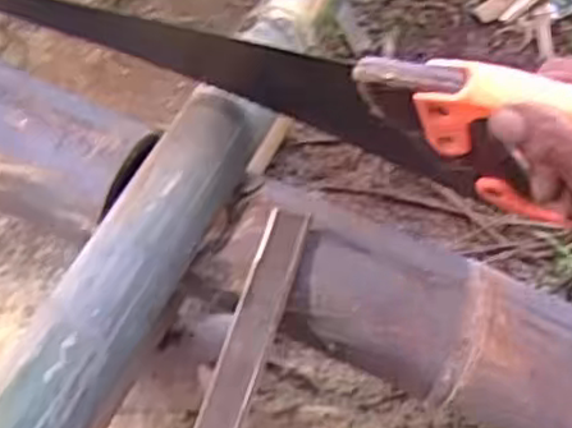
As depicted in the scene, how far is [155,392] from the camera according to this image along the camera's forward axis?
0.67m

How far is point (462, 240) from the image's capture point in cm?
75.5

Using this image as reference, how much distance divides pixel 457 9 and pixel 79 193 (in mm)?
533

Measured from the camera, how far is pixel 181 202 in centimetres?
53.6

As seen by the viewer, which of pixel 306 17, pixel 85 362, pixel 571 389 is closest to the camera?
pixel 85 362

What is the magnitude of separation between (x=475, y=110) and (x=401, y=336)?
167 millimetres

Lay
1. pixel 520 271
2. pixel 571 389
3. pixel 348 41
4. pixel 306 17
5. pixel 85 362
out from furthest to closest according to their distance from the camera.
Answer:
1. pixel 348 41
2. pixel 520 271
3. pixel 306 17
4. pixel 571 389
5. pixel 85 362

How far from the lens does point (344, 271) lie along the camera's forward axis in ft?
1.79

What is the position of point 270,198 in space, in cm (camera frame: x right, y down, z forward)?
(-1.0, -1.0, 58.7)

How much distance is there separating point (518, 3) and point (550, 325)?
504 mm

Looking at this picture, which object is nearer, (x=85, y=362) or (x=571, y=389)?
(x=85, y=362)

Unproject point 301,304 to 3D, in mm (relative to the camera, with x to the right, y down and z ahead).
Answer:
(10, 58, 560)

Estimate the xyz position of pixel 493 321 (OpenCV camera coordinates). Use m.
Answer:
(0.130, 0.067, 0.540)

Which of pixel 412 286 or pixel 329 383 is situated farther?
pixel 329 383

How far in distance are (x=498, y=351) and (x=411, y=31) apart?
47.8cm

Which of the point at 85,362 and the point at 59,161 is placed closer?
the point at 85,362

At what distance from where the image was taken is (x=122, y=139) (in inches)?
23.10

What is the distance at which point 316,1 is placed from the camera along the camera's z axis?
2.098ft

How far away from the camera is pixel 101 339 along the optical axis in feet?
1.58

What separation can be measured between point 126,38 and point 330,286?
20.2 cm

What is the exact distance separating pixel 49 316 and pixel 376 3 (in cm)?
59.2

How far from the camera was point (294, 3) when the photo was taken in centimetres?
62.7

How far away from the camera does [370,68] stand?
0.48 meters
